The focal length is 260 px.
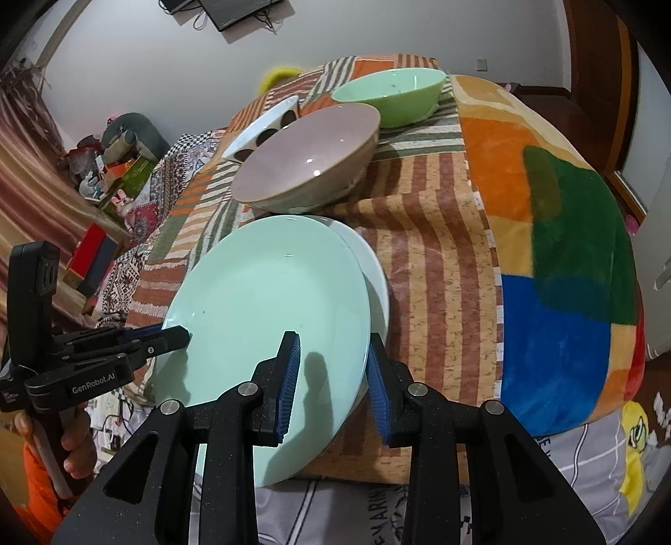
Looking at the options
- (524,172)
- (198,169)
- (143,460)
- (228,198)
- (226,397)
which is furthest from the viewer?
(198,169)

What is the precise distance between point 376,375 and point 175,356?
0.549 ft

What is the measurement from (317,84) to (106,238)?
1099mm

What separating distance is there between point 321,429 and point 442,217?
13.9 cm

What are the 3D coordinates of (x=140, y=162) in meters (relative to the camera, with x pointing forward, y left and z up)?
(1.233, 1.220, 0.758)

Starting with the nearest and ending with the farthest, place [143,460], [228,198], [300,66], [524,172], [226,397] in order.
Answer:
[143,460] < [226,397] < [524,172] < [228,198] < [300,66]

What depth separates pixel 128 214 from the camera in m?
0.855

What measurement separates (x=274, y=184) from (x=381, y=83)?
8.56 inches

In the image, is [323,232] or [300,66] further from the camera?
[300,66]

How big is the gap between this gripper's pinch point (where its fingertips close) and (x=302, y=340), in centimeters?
2.6

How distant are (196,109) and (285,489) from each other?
1.858 meters

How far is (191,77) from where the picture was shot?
1.052 m

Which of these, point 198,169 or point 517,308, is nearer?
point 517,308

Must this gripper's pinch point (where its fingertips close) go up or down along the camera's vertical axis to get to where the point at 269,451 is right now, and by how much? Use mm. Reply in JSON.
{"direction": "down", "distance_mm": 54}

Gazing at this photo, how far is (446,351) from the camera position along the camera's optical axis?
0.482ft

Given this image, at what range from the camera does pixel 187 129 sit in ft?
4.445

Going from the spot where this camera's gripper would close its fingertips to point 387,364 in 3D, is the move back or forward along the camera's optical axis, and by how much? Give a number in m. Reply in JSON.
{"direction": "back", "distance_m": 0.035}

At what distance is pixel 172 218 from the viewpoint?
1.366 ft

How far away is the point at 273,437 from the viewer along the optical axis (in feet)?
0.209

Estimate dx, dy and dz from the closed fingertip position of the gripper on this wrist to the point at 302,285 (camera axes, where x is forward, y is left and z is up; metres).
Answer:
(0.036, 0.018, 0.032)

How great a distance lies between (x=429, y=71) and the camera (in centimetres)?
23.3

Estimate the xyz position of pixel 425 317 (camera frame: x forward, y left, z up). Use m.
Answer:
(0.158, -0.062, -0.025)

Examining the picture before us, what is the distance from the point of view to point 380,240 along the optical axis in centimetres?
19.1

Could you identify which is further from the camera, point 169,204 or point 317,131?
point 169,204

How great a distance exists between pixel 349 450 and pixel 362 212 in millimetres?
167

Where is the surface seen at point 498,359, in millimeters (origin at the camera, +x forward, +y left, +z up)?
(132, -107, -51)

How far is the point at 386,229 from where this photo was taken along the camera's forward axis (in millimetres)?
191
